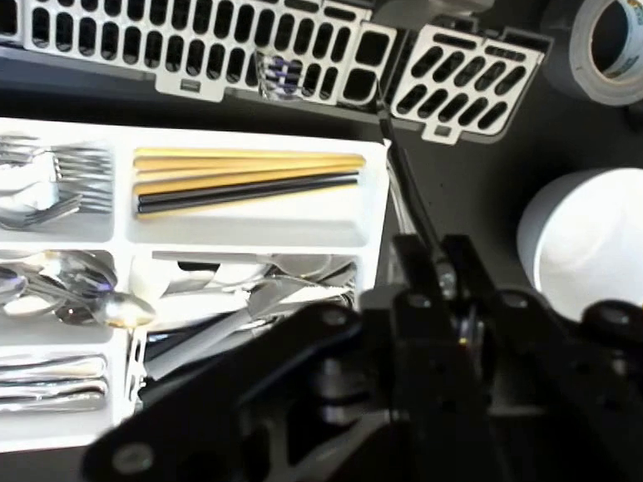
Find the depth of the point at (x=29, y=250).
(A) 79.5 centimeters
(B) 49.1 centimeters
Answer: B
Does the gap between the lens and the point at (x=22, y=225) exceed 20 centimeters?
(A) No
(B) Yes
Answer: B
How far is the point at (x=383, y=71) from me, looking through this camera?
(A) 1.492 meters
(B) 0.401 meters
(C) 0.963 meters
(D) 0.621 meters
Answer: B
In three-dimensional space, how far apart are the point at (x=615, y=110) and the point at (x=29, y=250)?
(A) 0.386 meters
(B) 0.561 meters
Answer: B
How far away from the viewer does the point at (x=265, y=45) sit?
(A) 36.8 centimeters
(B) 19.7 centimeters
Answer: A
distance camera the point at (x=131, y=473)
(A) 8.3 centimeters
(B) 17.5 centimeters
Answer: A
